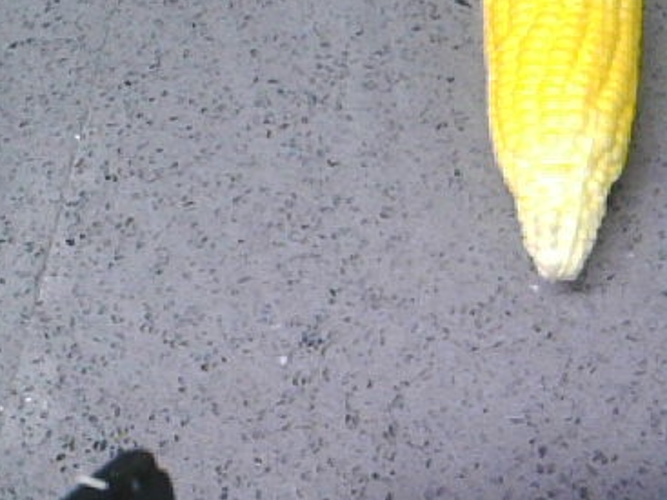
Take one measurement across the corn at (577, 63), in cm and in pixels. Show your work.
True span: about 4.3 cm
Edges: (487, 63), (637, 63)
Span in the image = 637 - 487 = 150 px
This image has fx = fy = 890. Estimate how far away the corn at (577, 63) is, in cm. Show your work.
Distance = focal length * true span / span in the image = 890 * 4.3 / 150 = 25.5 cm
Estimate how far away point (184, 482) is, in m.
0.243
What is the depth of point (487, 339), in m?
0.259
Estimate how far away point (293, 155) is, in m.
0.290
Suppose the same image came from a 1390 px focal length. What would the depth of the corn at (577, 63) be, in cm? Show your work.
Distance = focal length * true span / span in the image = 1390 * 4.3 / 150 = 39.8 cm
